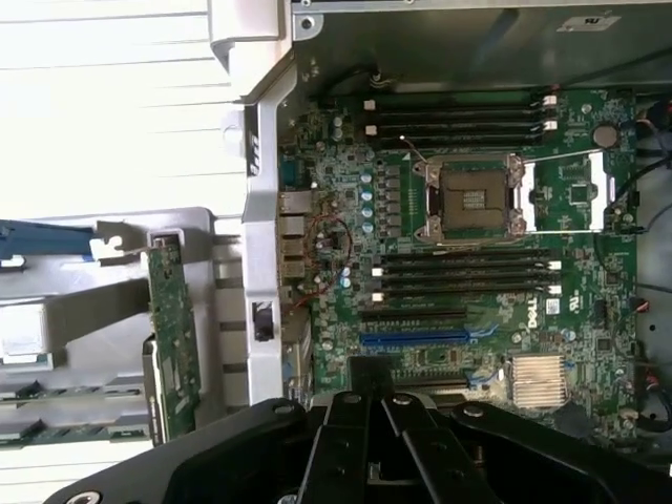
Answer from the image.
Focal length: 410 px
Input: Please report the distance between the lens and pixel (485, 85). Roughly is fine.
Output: Around 34 cm.
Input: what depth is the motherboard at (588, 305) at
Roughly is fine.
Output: Around 36 cm.
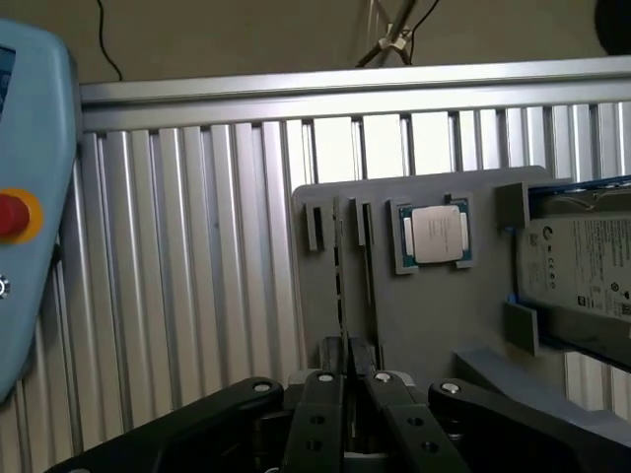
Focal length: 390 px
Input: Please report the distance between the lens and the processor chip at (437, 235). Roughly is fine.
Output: Around 29 cm.
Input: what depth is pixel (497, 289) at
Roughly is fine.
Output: Around 31 cm.
